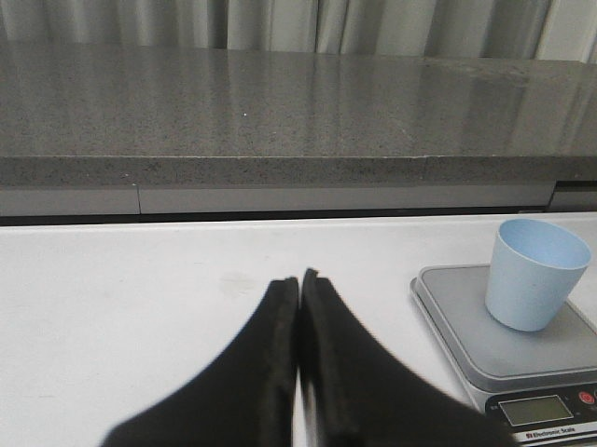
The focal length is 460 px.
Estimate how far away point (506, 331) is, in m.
0.41
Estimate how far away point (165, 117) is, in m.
0.67
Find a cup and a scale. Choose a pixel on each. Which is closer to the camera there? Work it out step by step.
Cup: at (550, 255), depth ≈ 41.1 cm
Scale: at (532, 381), depth ≈ 37.3 cm
Compare the depths: 37.3 < 41.1
Closer to the camera: scale
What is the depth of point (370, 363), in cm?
7.8
